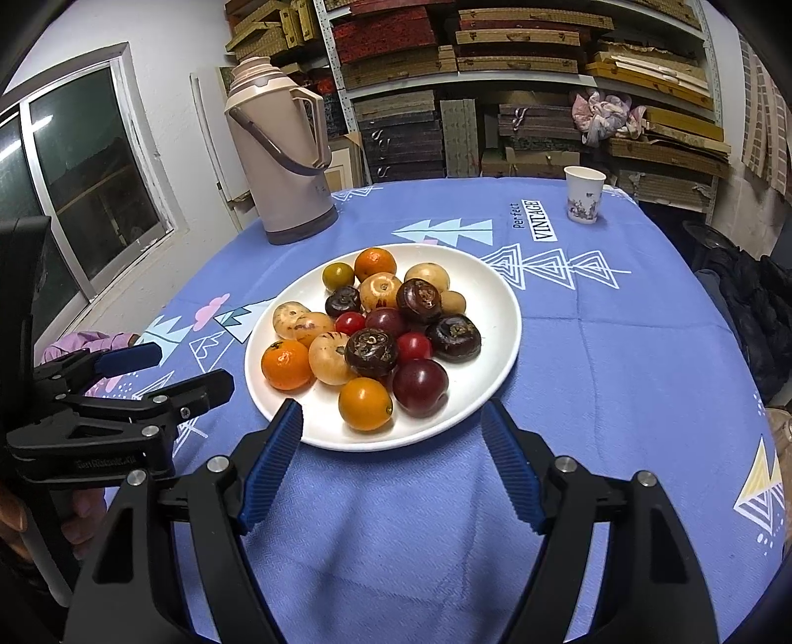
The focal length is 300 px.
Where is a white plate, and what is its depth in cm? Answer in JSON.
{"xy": [500, 316], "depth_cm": 26.1}
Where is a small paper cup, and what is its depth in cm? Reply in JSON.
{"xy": [584, 194], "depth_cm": 37.0}
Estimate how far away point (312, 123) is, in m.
0.469
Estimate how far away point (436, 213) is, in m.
0.506
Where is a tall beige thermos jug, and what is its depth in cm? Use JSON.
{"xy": [285, 153], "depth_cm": 44.4}
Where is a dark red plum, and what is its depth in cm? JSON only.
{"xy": [420, 386], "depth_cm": 20.3}
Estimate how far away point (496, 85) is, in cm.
98.6
